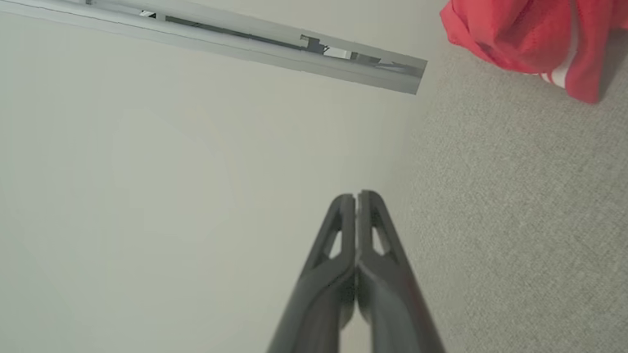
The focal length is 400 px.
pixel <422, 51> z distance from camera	30 in
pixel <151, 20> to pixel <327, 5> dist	12 in
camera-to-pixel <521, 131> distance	10 in
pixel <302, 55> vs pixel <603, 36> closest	pixel <603, 36>
